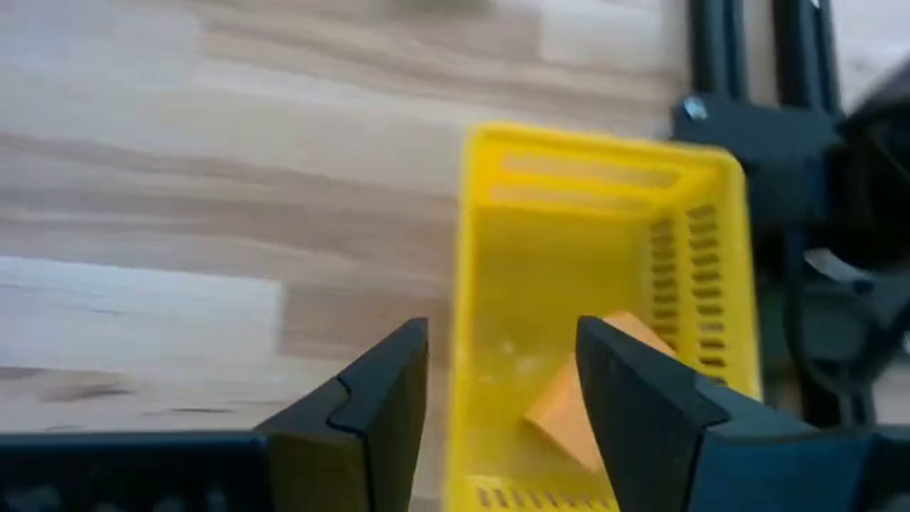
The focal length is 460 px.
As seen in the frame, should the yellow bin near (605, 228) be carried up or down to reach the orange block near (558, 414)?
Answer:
Down.
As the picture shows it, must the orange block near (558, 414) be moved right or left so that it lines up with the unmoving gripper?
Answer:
Left.
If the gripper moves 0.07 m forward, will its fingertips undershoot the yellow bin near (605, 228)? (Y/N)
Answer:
Y.
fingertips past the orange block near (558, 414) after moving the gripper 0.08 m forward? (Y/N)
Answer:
Y.
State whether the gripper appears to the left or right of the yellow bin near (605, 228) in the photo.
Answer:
Left.
